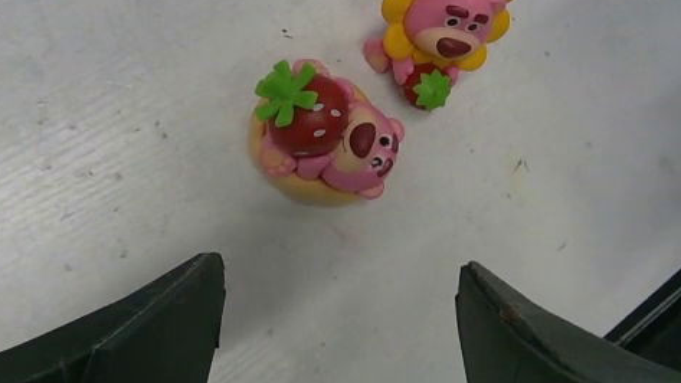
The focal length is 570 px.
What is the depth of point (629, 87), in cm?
31.4
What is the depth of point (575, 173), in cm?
29.9
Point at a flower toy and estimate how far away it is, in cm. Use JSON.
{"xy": [444, 13], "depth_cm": 21.8}
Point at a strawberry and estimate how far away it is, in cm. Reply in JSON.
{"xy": [307, 105], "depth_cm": 19.2}
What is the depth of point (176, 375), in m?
0.114
